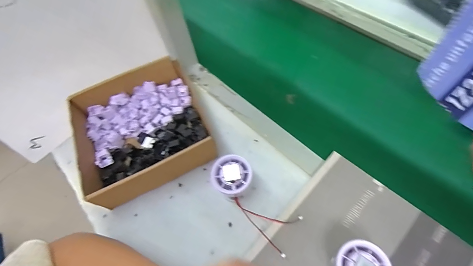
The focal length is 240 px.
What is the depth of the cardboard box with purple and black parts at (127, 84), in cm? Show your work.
Edge pixels: (77, 167), (204, 113)
Physical size ≈ 23.4 cm
Apparent size = sqrt((204 - 77)^2 + (167 - 113)^2) = 138 px
Distance = focal length * physical size / apparent size = 240 * 23.4 / 138 = 40.7 cm
